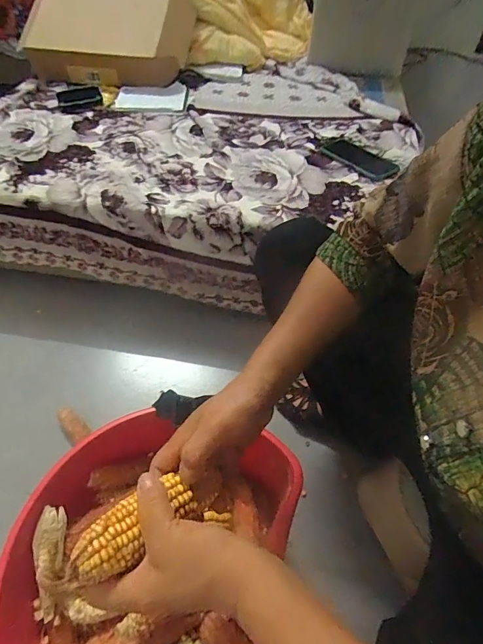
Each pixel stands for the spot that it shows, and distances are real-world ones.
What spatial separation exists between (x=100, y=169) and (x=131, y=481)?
2.040ft

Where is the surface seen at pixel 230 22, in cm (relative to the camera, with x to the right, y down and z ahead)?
(-3.3, -87.0, 112.0)

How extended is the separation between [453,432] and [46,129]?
1017 millimetres

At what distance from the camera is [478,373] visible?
25.1 cm

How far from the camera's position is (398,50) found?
1114 mm

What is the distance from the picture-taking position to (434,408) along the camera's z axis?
26.9 cm

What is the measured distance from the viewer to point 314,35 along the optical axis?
3.670 ft

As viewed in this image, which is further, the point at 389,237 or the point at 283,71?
the point at 283,71

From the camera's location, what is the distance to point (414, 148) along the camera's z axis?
866mm

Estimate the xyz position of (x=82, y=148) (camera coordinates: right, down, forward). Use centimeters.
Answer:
(-35.2, -38.3, 85.1)

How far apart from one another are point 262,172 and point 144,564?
28.71 inches

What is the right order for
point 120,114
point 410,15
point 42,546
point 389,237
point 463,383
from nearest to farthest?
point 463,383 → point 389,237 → point 42,546 → point 120,114 → point 410,15

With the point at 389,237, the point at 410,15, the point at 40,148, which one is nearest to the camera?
the point at 389,237

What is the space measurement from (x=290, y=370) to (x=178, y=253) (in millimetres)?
454

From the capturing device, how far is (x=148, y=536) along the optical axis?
10.54 inches

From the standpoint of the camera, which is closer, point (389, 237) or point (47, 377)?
point (389, 237)

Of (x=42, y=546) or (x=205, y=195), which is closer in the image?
(x=42, y=546)

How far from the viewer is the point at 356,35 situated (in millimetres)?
1087

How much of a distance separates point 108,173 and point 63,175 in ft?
0.290

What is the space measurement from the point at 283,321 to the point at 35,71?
103.5 cm

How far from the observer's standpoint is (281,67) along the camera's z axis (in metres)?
1.178

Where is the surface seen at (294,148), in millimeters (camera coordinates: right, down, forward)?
(119, -386, 859)

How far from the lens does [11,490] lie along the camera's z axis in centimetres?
65.9
